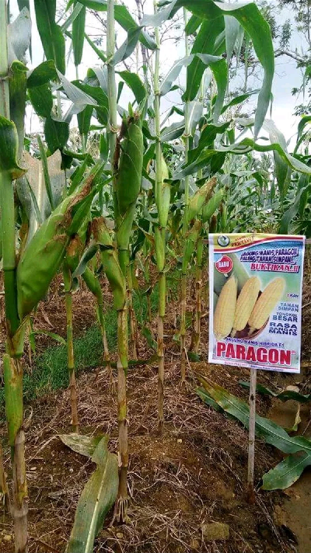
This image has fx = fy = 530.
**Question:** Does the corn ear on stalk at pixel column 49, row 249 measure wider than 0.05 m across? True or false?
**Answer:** true

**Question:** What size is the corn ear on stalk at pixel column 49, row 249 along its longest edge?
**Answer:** 0.29 m

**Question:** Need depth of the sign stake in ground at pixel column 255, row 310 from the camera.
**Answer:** 1.46 m

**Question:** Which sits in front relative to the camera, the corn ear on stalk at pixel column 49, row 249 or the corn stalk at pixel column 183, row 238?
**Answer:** the corn ear on stalk

